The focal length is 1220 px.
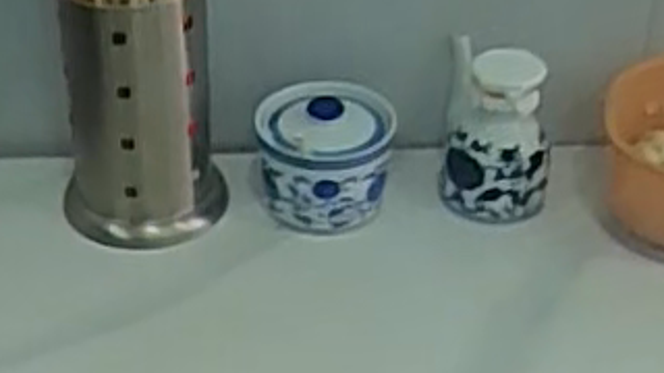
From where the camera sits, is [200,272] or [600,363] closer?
[600,363]

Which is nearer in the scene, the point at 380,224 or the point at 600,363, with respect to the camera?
the point at 600,363

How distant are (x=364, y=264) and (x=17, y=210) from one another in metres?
0.256

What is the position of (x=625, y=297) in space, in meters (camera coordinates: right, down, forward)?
(0.188, 0.072, 0.822)

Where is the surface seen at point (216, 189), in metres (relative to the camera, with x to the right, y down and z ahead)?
(-0.083, 0.002, 0.871)

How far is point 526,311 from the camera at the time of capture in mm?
800

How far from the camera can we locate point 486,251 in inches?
33.74

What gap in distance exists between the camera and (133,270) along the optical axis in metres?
0.841

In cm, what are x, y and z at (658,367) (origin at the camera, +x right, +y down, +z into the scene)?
(19.2, 10.8, 75.4)

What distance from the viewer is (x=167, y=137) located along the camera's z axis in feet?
2.641

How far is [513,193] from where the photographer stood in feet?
2.861

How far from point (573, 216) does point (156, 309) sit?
0.300 meters

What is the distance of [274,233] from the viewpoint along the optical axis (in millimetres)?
866

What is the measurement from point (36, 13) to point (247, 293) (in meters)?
0.233

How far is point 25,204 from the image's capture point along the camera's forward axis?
880mm

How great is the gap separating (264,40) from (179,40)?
0.437 metres

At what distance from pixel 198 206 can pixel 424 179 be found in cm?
16.9

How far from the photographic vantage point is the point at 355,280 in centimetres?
83.3

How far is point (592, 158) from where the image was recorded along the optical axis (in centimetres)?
96.0

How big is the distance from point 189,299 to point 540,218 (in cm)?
25.5

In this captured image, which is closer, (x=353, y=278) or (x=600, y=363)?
(x=600, y=363)
